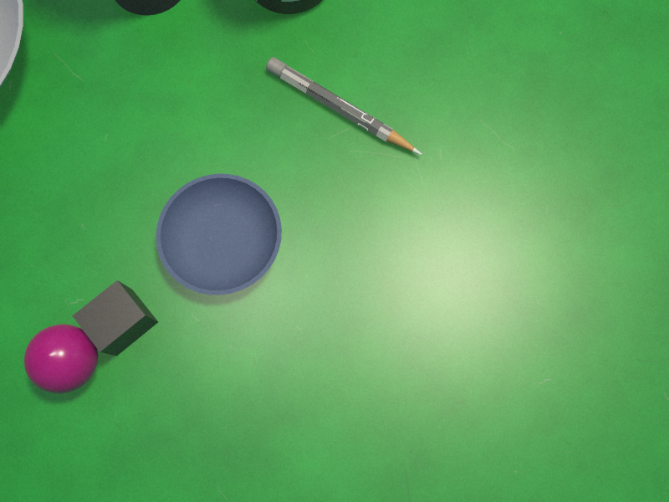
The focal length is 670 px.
> From the camera, how far is the block located at (114, 319) in cm?
41.2
> Identify whichever of the pencil located at (337, 104) and the ball located at (60, 359) lies farther from the camera.
pencil
> Between the ball located at (60, 359) and the bowl located at (218, 234), what's the distance in cm?
12.6
> What's the depth of the bowl located at (218, 234) in this frame in cm?
45.4
> Give me the direct distance from the pencil located at (337, 104) to the spot at pixel (123, 337). In cm, please.
21.3
> Please tell me the depth of the spot at pixel (590, 320) as seen from the camera. In cm, please.
44.6
